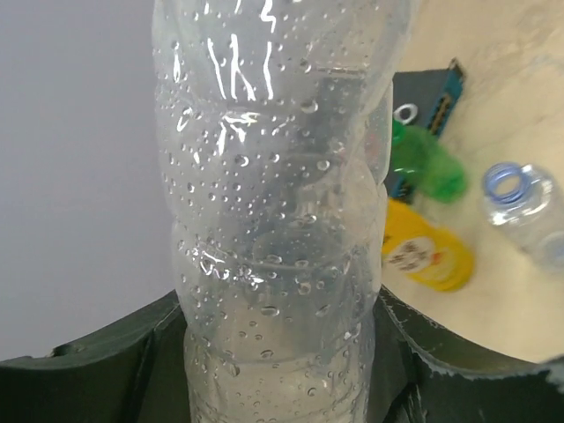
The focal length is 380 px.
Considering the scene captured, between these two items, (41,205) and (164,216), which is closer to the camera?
(41,205)

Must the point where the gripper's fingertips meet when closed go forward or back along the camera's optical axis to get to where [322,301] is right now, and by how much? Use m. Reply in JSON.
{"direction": "back", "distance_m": 0.058}

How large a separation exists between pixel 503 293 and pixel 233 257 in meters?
0.413

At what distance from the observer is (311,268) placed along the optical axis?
0.087m

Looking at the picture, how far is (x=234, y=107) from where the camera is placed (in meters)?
0.078

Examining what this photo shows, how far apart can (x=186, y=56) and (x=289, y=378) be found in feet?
0.255

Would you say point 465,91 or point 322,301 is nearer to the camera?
point 322,301

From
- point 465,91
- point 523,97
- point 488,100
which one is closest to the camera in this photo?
point 523,97

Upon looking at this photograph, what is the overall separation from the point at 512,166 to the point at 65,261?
0.592 m

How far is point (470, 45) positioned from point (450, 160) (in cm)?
23.7

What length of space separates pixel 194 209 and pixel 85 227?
1.868 feet

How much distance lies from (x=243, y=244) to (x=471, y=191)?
1.524 ft

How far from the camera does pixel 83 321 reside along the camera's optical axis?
0.607 metres

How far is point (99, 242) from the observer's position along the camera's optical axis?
1.963ft

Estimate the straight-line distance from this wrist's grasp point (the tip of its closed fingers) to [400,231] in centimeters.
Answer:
23.8

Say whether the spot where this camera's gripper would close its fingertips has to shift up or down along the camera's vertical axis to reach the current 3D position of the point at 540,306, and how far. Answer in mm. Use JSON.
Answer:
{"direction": "down", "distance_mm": 72}

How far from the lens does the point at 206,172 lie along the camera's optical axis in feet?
0.273

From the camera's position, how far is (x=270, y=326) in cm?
8.9

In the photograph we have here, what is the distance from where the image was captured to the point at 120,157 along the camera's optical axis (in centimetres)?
58.1

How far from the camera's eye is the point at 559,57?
45.3cm

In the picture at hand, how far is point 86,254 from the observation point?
0.594m

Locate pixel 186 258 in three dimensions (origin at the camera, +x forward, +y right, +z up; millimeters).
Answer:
(91, -22, -11)

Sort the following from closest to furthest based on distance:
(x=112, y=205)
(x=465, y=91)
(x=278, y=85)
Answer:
(x=278, y=85), (x=465, y=91), (x=112, y=205)

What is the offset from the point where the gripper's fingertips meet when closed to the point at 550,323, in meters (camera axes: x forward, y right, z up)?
(0.211, 0.266, -0.087)

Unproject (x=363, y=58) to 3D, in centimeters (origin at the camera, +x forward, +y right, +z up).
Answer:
(7.8, 1.7, 3.2)

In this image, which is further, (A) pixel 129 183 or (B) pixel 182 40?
(A) pixel 129 183

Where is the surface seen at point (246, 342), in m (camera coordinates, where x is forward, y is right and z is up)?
(0.091, -0.008, -0.031)
